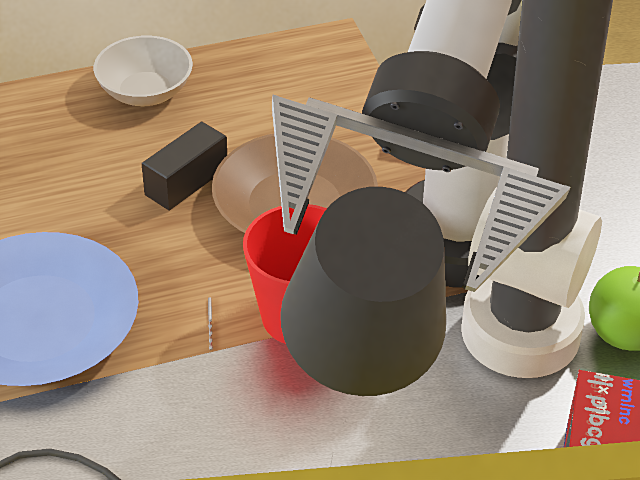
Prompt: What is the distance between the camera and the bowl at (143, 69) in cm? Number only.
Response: 138.2

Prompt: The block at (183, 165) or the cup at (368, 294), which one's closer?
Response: cup

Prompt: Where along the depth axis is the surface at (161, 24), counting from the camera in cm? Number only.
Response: 174.3

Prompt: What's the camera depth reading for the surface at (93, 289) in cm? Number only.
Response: 117.5

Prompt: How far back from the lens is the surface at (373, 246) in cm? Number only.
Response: 67.4

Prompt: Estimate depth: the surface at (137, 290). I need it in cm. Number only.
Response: 115.8

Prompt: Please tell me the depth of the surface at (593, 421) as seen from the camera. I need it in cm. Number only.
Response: 100.2

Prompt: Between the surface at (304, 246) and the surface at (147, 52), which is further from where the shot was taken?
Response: surface at (147, 52)

